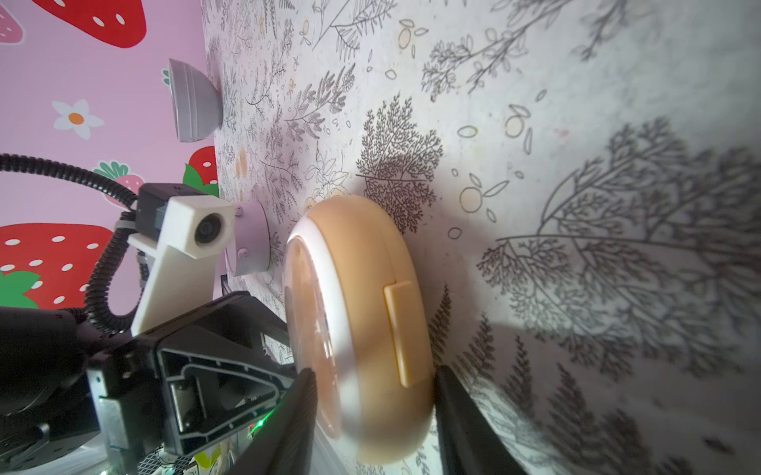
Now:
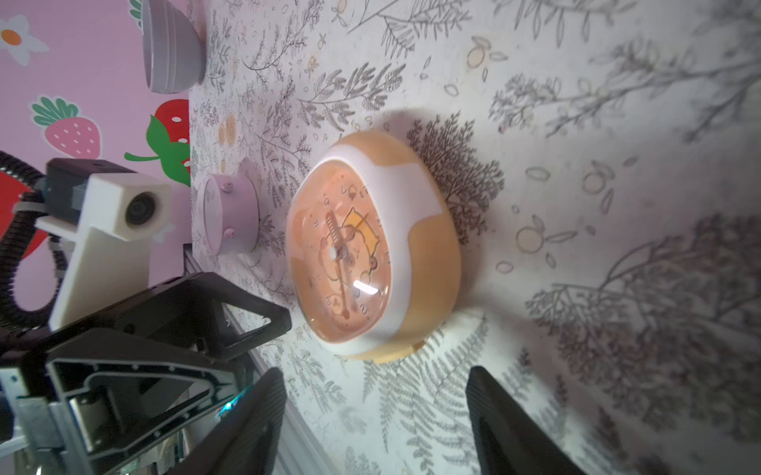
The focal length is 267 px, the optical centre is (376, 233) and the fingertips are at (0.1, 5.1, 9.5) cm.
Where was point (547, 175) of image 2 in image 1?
[475, 130]
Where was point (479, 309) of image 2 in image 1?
[441, 280]
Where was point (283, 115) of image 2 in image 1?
[276, 137]
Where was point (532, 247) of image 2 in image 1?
[474, 206]
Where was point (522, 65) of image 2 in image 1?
[440, 33]
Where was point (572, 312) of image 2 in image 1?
[518, 265]
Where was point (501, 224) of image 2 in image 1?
[446, 190]
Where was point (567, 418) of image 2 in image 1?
[532, 383]
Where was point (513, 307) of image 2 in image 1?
[468, 273]
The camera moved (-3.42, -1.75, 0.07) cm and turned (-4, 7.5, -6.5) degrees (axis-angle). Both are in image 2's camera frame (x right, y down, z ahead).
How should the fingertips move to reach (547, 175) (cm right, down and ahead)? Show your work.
In image 1: (475, 130)
Lens distortion: small
Without the rotation = (475, 130) rotated by (4, -7.5, 6.5) degrees = (451, 123)
Parallax in x = 451 − 547 = -96 px
Pixels from centre = 451 − 376 = 75 px
Depth = (focal length × move right − pixels from centre × move ahead) / parallax = (267 × (-3.42) − 75 × 0.07) / (-96) = (-913.14 − 5.25) / (-96) = -918.39 / (-96) = 9.6 cm
Right of the camera ≈ 6.2 cm
Down from the camera ≈ -1.9 cm
Offset = (right, down, depth) − fingertips = (6.2, -1.9, 9.6) − (0.1, 5.1, 9.5) = (6.1, -7.0, 0.1) cm
If I closed now, would that point be between the fingertips? no
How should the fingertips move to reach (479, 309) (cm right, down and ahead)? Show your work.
In image 1: (441, 280)
Lens distortion: small
Without the rotation = (441, 280) rotated by (4, -7.5, 6.5) degrees = (400, 265)
Parallax in x = 400 − 479 = -79 px
Pixels from centre = 400 − 376 = 24 px
Depth = (focal length × move right − pixels from centre × move ahead) / parallax = (267 × (-3.42) − 24 × 0.07) / (-79) = (-913.14 − 1.68) / (-79) = -914.82 / (-79) = 11.6 cm
Right of the camera ≈ 4.5 cm
Down from the camera ≈ 3.1 cm
Offset = (right, down, depth) − fingertips = (4.5, 3.1, 11.6) − (0.1, 5.1, 9.5) = (4.4, -2.0, 2.1) cm
If I closed now, would that point be between the fingertips? no
